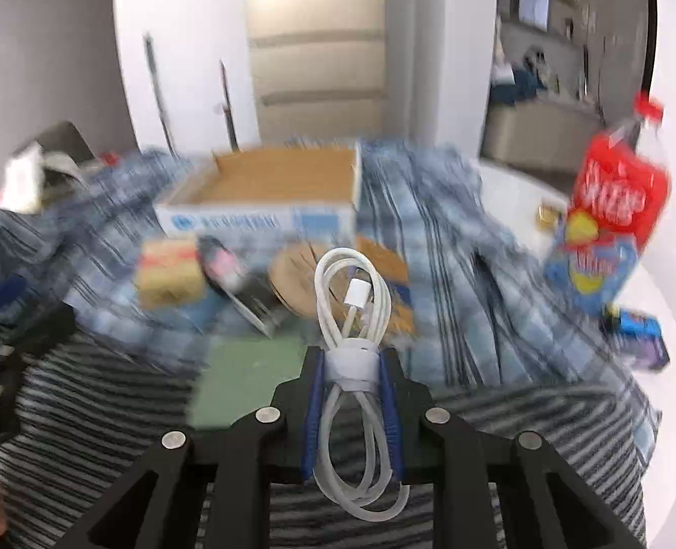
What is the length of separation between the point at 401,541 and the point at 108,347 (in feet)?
0.905

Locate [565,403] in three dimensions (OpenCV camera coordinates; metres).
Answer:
(0.162, 0.092, 0.164)

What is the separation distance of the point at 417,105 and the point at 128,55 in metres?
1.740

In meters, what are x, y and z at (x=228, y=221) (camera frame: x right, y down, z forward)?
(-0.116, -0.056, 0.313)

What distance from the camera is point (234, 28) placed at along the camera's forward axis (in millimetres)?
1180

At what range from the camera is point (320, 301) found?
5.12 inches

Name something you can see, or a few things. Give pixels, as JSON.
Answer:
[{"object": "coiled white cable", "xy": [353, 303]}]

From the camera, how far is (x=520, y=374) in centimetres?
18.0

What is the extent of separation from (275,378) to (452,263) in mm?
194

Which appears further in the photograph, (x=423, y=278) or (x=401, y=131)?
(x=401, y=131)

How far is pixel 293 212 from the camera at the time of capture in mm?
299

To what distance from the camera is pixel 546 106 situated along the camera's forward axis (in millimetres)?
1069

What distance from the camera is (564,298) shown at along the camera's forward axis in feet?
0.798

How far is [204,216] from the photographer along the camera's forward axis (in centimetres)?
30.9

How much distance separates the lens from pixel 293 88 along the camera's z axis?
1.044m

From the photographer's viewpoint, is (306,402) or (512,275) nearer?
(306,402)

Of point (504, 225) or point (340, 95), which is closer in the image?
point (504, 225)

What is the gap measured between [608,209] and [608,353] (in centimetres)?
12.0
